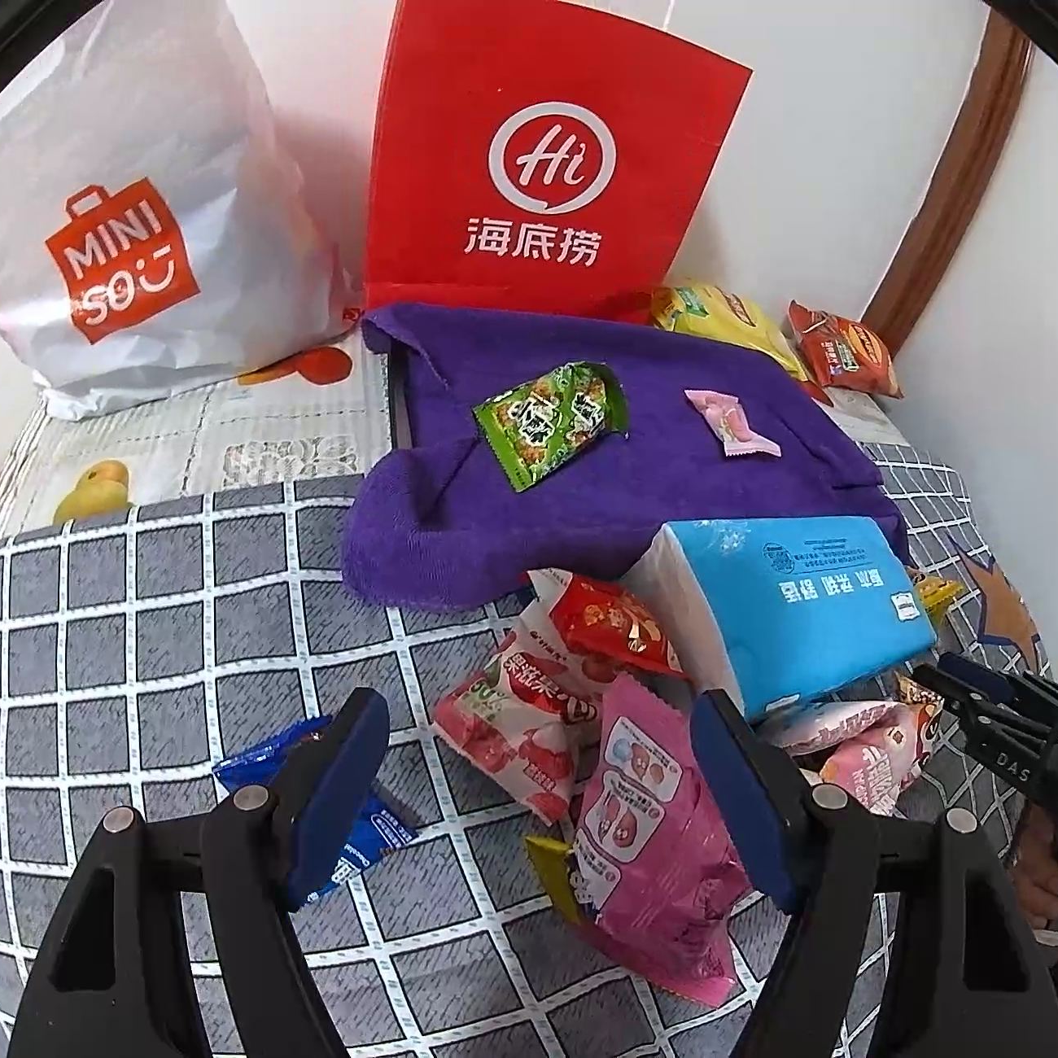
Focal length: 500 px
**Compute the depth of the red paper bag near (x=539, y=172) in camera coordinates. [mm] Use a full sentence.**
Seen from the camera, the red paper bag near (x=539, y=172) lies at a depth of 252 mm.

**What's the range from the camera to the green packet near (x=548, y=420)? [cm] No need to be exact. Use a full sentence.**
Looking through the camera, the green packet near (x=548, y=420) is about 26 cm away.

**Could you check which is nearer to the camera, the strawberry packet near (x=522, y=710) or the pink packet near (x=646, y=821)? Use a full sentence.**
Depth-wise, of the strawberry packet near (x=522, y=710) and the pink packet near (x=646, y=821), the nearer is the pink packet.

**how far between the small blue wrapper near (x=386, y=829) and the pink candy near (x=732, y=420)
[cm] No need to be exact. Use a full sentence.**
As the crow flies, the small blue wrapper near (x=386, y=829) to the pink candy near (x=732, y=420) is 32 cm.

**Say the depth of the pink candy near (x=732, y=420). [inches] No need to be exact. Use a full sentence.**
The depth of the pink candy near (x=732, y=420) is 13 in.

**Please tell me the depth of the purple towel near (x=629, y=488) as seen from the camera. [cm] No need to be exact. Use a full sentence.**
The camera is separated from the purple towel near (x=629, y=488) by 28 cm.

